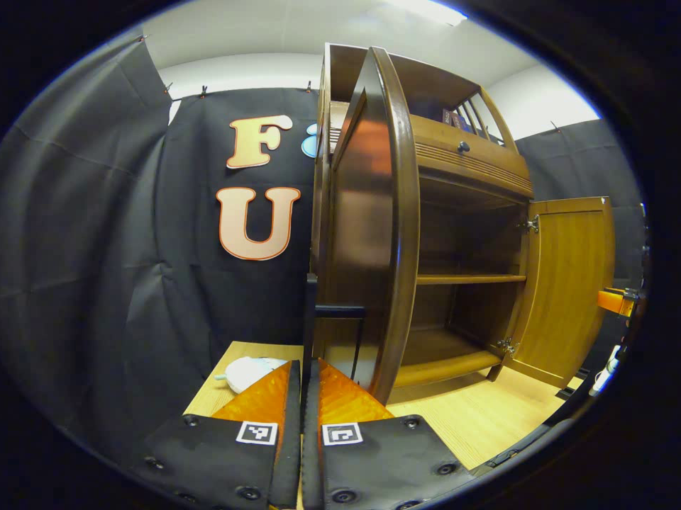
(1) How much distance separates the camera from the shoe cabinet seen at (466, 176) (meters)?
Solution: 0.374 meters
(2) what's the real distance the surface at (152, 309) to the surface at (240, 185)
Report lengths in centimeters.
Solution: 65.5 centimeters
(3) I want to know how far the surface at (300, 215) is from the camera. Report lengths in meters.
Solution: 0.838 meters
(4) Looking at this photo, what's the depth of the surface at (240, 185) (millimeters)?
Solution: 798 millimeters
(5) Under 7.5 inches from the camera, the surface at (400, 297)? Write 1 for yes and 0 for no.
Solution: 1
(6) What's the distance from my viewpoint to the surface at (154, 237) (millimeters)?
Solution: 640 millimeters
